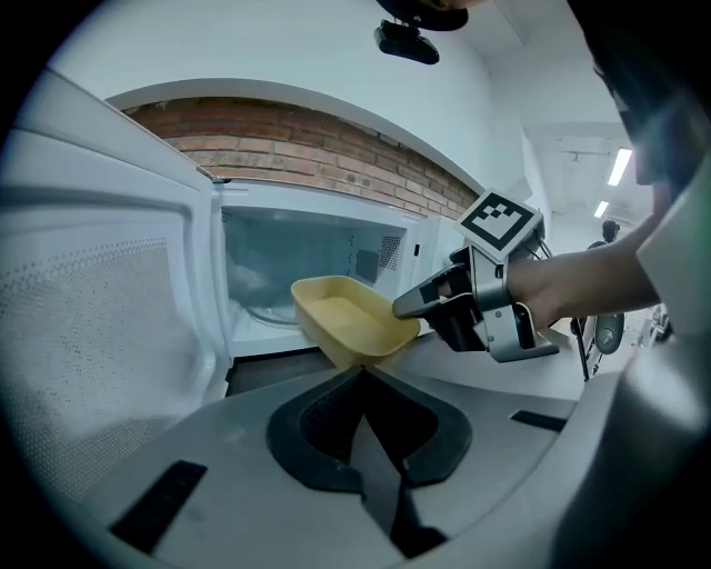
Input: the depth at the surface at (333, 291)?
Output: From the viewpoint of this photo, the surface at (333, 291) is 28.3cm away.
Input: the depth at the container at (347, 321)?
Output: From the viewpoint of this photo, the container at (347, 321) is 24.2cm away.
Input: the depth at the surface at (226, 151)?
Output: From the viewpoint of this photo, the surface at (226, 151) is 37.6cm away.
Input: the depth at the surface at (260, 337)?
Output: From the viewpoint of this photo, the surface at (260, 337) is 21.5cm away.
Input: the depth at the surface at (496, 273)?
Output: From the viewpoint of this photo, the surface at (496, 273) is 11.4cm away.
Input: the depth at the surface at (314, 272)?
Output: From the viewpoint of this photo, the surface at (314, 272) is 48.2cm away.
